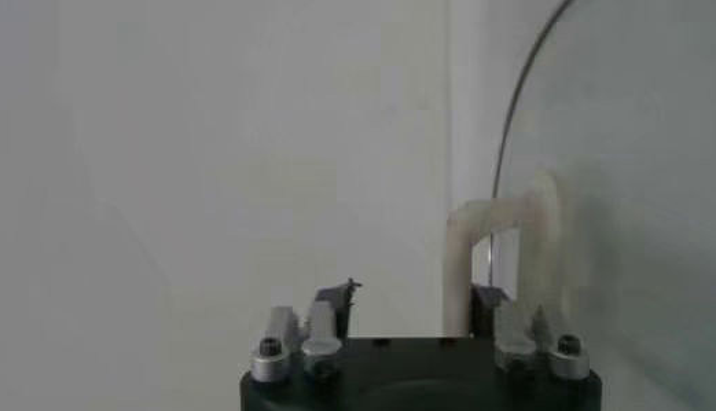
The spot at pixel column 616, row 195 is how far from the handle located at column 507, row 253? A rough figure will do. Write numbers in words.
one hundred forty-two millimetres
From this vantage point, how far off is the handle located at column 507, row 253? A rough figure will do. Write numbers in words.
three hundred seven millimetres
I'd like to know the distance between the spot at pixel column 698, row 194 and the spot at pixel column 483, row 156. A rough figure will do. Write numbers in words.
two hundred twenty-nine millimetres
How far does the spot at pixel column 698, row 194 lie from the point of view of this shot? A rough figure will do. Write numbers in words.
one hundred twenty-nine millimetres
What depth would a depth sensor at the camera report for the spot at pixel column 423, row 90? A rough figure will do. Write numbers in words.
four hundred seventy-seven millimetres
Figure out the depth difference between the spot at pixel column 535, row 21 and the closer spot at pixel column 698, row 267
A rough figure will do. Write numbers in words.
one hundred eleven millimetres
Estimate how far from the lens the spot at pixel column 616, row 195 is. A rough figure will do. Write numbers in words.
one hundred seventy millimetres
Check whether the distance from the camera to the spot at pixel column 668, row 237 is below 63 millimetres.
no
